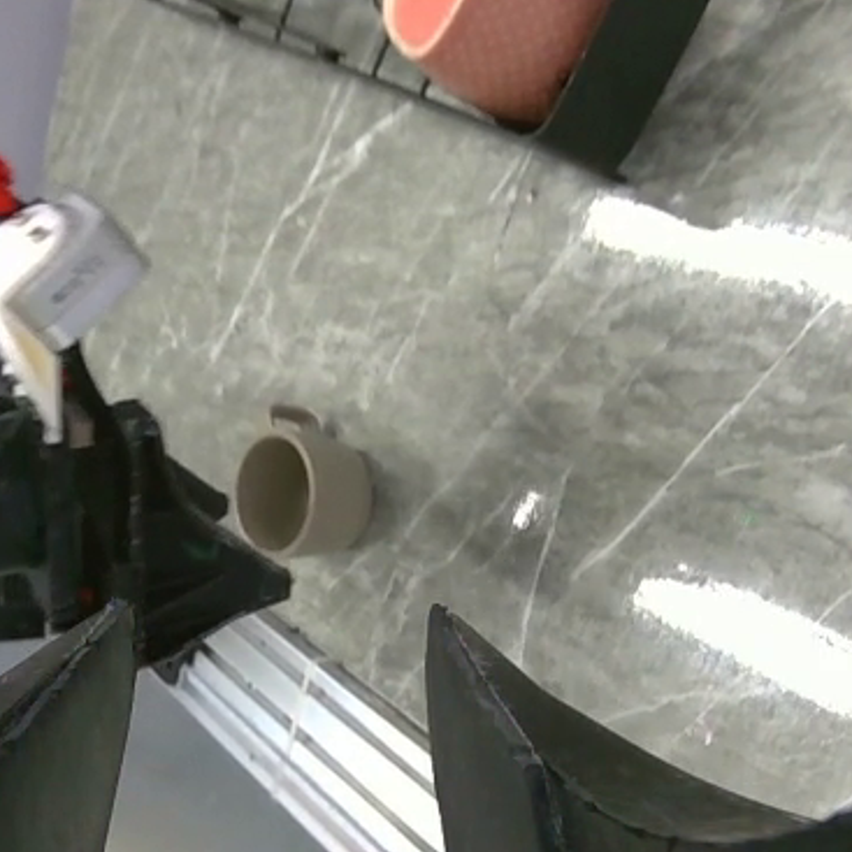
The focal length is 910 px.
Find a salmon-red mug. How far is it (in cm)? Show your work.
Location: (493, 33)
Opposite edges: (395, 45), (586, 45)
Span in pixels = 586 - 395 = 191 px
Actual span ≈ 6.8 cm
Depth = focal length * actual span / span in pixels = 910 * 6.8 / 191 = 32.4 cm
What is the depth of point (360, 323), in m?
0.494
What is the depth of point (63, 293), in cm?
27.4
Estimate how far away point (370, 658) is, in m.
0.487
